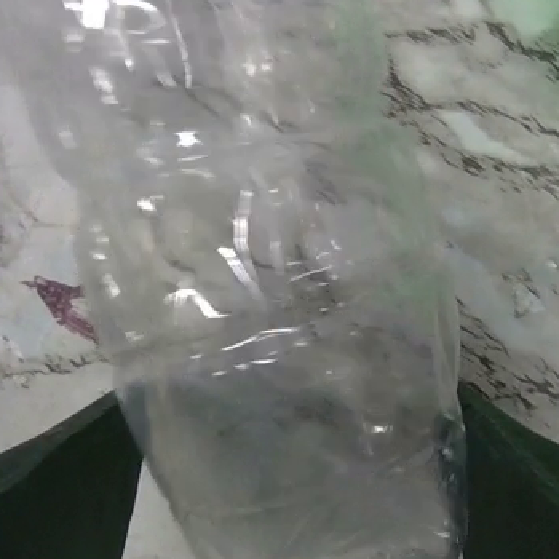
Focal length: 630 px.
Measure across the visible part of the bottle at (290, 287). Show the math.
Physical size ≈ 8.9 cm
Endpoints: (103, 349), (438, 240)
Apparent size = √((438 - 103)² + (349 - 240)²) = 352 px
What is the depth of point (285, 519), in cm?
15.7
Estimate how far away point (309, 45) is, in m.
0.14
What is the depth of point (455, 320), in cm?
14.8
